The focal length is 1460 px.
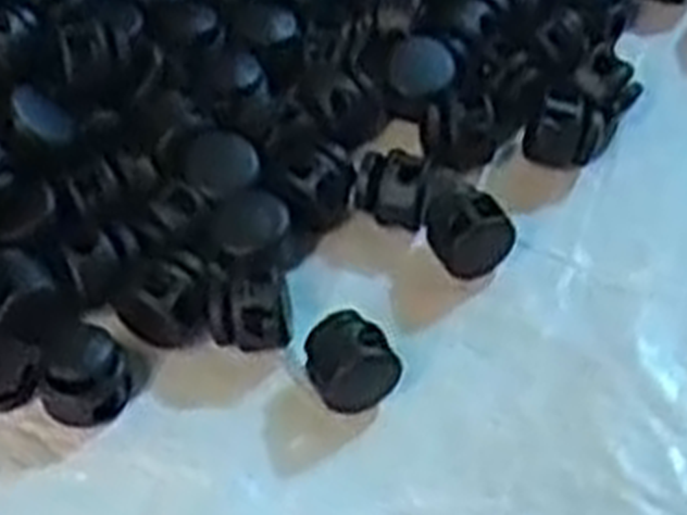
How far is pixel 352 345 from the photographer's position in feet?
0.910

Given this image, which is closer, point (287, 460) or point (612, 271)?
point (287, 460)

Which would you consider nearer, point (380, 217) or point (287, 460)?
point (287, 460)

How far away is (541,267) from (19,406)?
110 millimetres

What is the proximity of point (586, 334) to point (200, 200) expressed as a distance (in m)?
0.084

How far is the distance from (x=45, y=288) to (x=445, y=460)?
0.085 meters

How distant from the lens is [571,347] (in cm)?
29.5

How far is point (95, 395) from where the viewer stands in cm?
28.2

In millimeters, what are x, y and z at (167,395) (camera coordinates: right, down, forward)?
(-34, 27, 290)

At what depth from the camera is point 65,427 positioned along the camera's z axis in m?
0.285

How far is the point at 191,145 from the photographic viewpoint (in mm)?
310

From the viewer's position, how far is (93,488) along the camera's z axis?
279 mm

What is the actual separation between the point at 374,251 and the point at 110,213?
2.17 inches

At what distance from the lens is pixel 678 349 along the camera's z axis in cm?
29.4

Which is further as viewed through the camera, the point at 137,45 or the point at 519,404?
the point at 137,45

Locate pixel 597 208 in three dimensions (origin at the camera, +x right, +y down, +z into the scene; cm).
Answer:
(5.6, -1.1, 31.8)

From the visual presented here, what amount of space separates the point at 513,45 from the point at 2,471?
0.144 metres

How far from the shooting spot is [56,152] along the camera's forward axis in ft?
1.002

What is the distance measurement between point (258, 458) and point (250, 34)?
4.14 inches

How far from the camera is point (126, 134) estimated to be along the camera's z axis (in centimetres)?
31.4

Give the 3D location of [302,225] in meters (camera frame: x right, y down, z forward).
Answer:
(-0.008, -0.007, 0.303)
